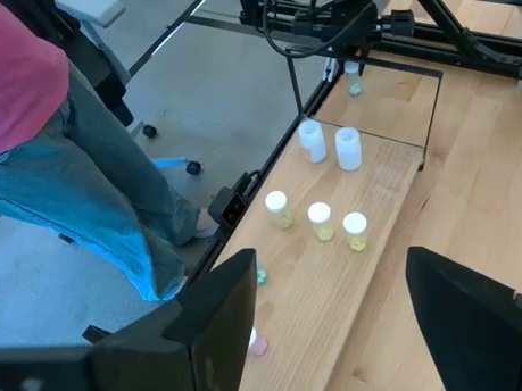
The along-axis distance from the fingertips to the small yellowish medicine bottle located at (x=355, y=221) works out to 0.287 m.
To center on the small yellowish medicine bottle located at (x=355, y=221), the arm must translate right.
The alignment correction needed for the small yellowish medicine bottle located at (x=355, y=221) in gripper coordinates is 0.049 m to the right and 0.110 m down.
